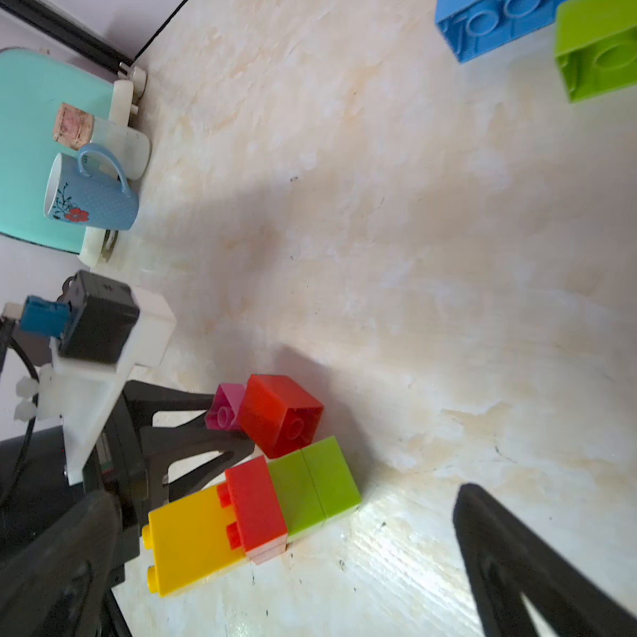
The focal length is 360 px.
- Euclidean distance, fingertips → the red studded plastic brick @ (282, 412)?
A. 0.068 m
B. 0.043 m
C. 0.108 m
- C. 0.108 m
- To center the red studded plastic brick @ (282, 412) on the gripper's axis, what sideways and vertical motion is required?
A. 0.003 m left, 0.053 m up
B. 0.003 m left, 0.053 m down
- B. 0.003 m left, 0.053 m down
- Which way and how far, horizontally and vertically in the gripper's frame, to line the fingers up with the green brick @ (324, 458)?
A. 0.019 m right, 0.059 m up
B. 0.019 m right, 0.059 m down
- B. 0.019 m right, 0.059 m down
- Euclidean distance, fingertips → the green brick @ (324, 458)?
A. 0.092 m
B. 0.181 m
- A. 0.092 m
